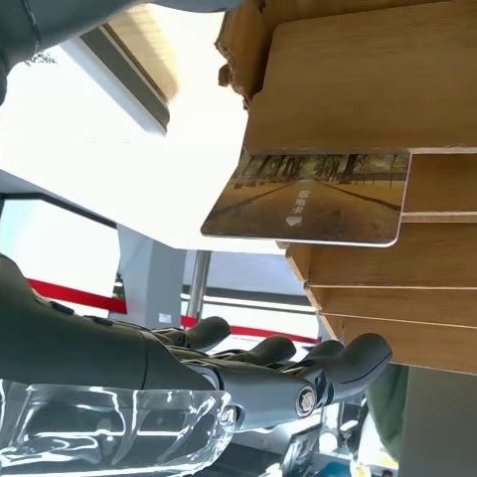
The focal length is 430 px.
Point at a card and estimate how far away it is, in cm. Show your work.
Pixel: (300, 198)
Edge pixels: (223, 190), (402, 200)
Size in the image = √((402 - 223)² + (200 - 190)²) = 179 px
Physical size ≈ 5.2 cm
Distance = focal length × physical size / size in the image = 430 × 5.2 / 179 = 12.5 cm
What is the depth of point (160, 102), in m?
0.256
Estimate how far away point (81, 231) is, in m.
3.568
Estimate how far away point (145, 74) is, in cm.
24.0
